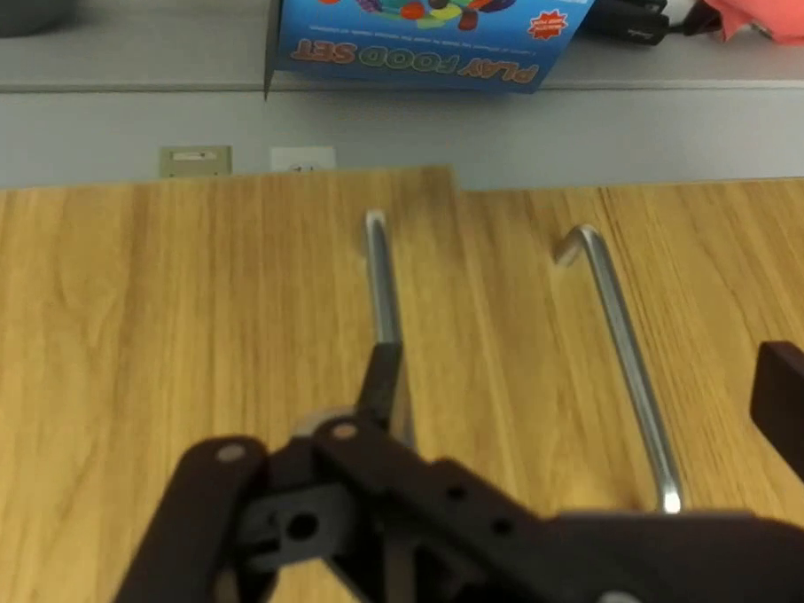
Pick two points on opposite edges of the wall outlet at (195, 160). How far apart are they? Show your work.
True span ~ 6.9 cm
Edge pixels: (160, 163), (231, 159)
Span in pixels = sqrt((231 - 160)**2 + (163 - 159)**2) = 71 px
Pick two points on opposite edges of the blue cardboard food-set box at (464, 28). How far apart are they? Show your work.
True span ~ 28.3 cm
Edge pixels: (269, 28), (575, 28)
Span in pixels = 575 - 269 = 306 px
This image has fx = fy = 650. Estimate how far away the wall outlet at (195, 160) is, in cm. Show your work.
Distance = focal length * true span / span in pixels = 650 * 6.9 / 71 = 63.2 cm
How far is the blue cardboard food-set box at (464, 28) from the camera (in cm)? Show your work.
Distance = focal length * true span / span in pixels = 650 * 28.3 / 306 = 60.1 cm
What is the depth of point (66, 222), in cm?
23.2
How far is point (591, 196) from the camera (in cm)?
27.8
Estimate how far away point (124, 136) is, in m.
0.664
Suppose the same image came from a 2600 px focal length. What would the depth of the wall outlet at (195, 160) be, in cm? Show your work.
Distance = focal length * true span / span in pixels = 2600 * 6.9 / 71 = 252.7 cm
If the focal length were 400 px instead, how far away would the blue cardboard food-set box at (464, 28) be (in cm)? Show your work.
Distance = focal length * true span / span in pixels = 400 * 28.3 / 306 = 37.0 cm
